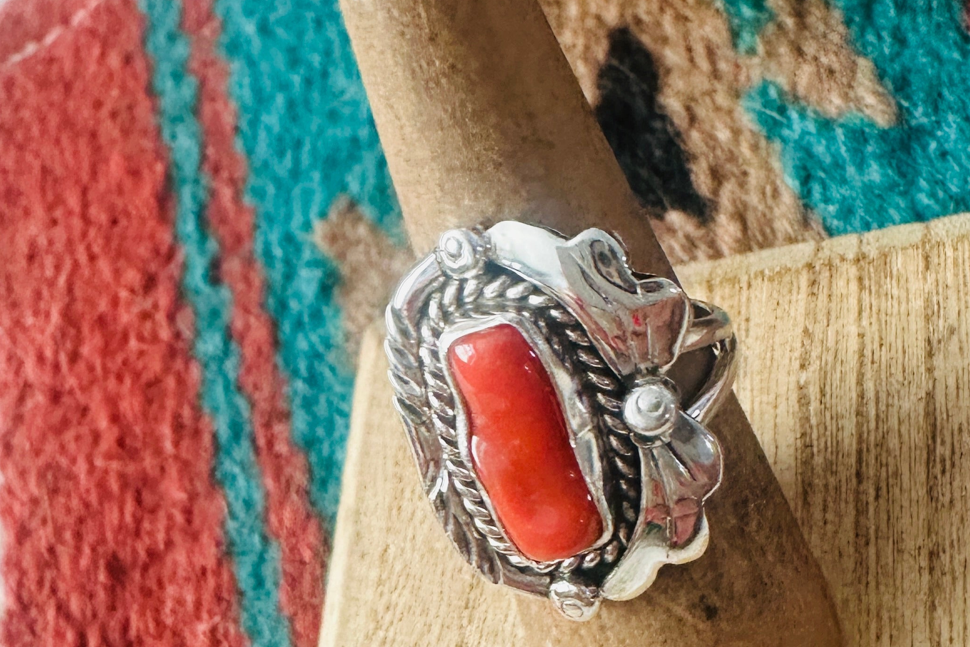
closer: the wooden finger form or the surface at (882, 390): The wooden finger form
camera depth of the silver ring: 14.5 cm
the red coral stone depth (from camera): 14.5 cm
